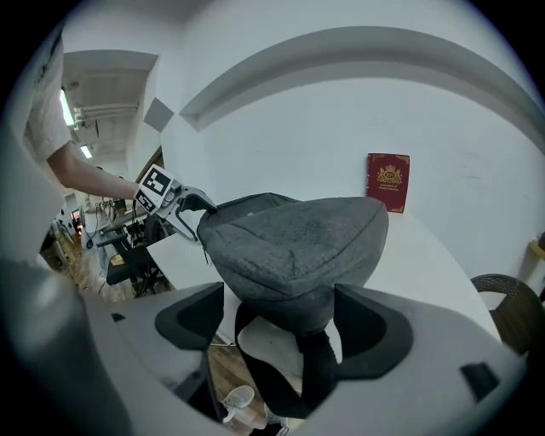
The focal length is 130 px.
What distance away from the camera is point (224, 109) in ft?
2.157

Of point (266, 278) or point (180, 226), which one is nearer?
point (266, 278)

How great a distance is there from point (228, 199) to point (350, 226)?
915mm

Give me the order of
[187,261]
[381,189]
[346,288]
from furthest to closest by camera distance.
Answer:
[381,189], [187,261], [346,288]

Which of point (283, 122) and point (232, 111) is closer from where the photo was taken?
point (283, 122)

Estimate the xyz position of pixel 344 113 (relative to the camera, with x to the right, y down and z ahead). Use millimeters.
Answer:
(295, -453, 409)

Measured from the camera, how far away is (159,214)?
0.234 meters

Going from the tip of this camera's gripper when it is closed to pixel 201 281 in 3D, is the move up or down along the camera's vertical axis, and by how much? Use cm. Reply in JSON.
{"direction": "down", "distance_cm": 5.3}

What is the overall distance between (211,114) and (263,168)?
61.4 centimetres

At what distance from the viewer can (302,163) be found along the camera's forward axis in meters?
0.579

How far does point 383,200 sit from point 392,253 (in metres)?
0.321

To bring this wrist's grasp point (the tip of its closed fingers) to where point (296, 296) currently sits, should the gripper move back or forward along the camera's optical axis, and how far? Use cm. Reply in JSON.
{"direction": "back", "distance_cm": 3.0}

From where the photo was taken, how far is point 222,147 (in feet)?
2.550

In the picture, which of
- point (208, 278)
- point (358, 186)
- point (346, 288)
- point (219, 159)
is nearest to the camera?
point (346, 288)

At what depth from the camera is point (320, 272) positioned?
0.079 meters

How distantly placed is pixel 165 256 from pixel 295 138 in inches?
26.78

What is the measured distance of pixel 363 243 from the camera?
10.7 centimetres

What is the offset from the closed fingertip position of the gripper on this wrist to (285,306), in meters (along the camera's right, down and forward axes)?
(0.015, 0.007, -0.027)

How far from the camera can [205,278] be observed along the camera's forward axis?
0.204m

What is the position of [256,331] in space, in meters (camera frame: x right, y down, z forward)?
(-0.021, 0.134, 0.127)

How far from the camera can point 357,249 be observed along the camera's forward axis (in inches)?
3.84

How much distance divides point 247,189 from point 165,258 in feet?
2.043

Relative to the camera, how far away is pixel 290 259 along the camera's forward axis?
0.092m

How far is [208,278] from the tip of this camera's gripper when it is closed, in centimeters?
15.5

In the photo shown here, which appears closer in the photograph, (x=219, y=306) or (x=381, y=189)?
(x=219, y=306)

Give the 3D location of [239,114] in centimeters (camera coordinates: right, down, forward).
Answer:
(-20.7, -63.8, 62.7)

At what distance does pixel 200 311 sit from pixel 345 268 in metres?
0.113
